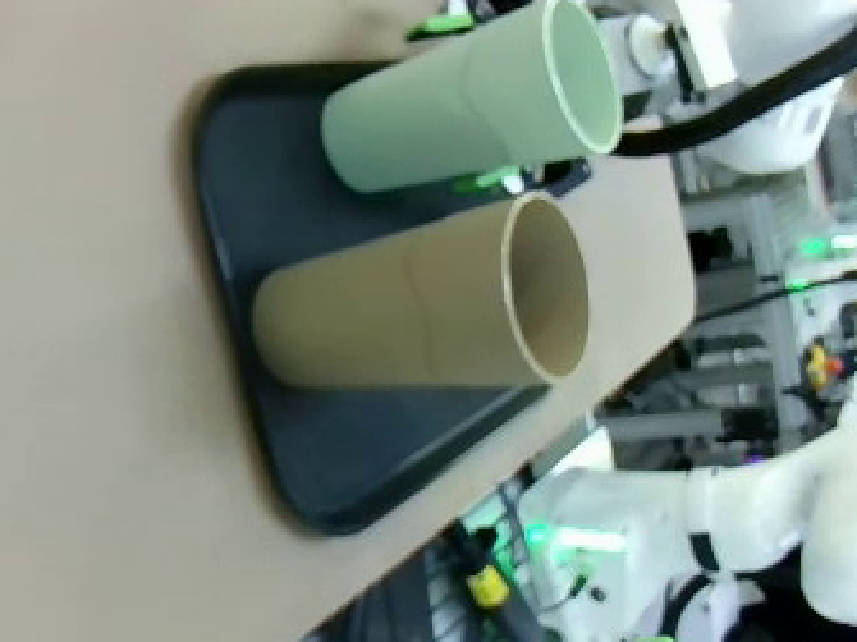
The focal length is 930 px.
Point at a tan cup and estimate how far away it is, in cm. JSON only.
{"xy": [471, 300], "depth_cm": 38.4}
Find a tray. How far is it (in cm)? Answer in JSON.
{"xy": [349, 454], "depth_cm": 53.6}
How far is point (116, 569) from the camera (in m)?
0.406
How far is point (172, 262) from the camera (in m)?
0.453
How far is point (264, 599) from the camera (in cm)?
47.3
